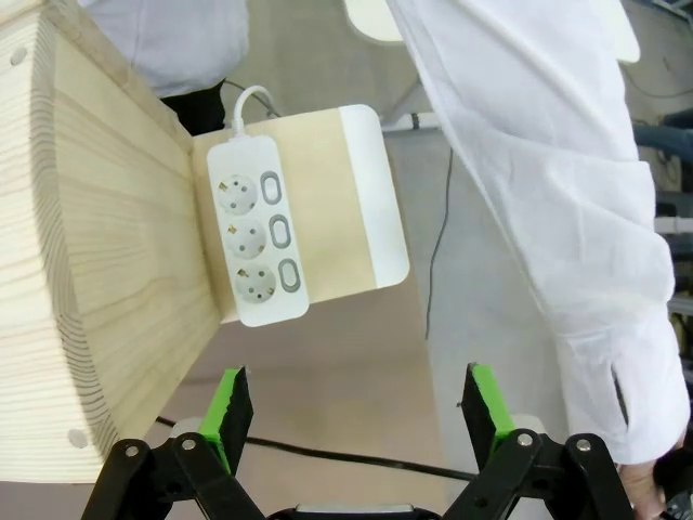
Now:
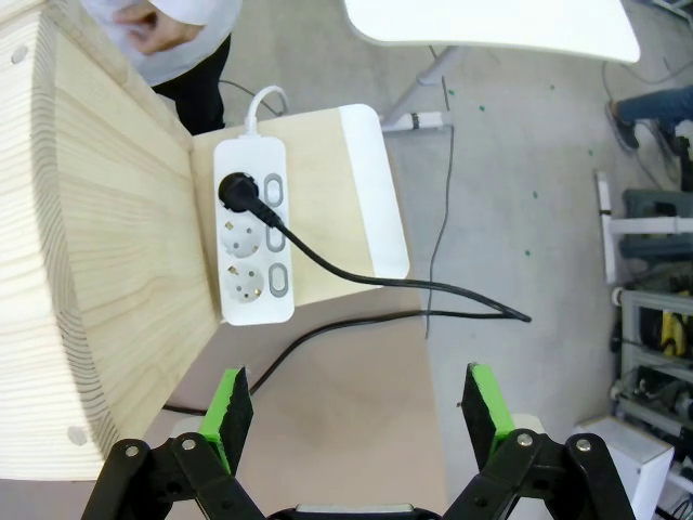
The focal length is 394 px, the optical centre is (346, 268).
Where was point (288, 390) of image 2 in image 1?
[288, 390]
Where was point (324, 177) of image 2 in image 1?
[324, 177]
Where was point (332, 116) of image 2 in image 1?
[332, 116]
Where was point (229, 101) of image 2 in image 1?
[228, 102]
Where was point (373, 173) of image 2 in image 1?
[373, 174]
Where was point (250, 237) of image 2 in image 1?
[255, 238]
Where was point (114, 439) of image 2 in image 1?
[114, 440]
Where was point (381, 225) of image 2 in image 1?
[381, 226]
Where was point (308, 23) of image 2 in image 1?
[308, 22]
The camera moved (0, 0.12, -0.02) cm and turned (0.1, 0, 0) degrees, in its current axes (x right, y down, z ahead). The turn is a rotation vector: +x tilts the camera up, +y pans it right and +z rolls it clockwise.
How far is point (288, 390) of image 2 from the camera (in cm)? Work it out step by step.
Same point in image 1: (288, 390)
Lens distortion: small
With the camera's turn undone = (288, 390) rotated by (-0.1, 0, 0) degrees = (288, 391)
Parallax in y = 391 - 390 = 1 px, too small to triangulate
Depth by eye: about 46.2 cm
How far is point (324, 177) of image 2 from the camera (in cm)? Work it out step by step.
Same point in image 1: (324, 177)
Lens distortion: small
With the camera's turn undone = (324, 177) rotated by (-0.1, 0, 0) degrees = (324, 178)
Parallax in y = 178 - 177 = 1 px, too small to triangulate
Depth by eye: about 40.2 cm
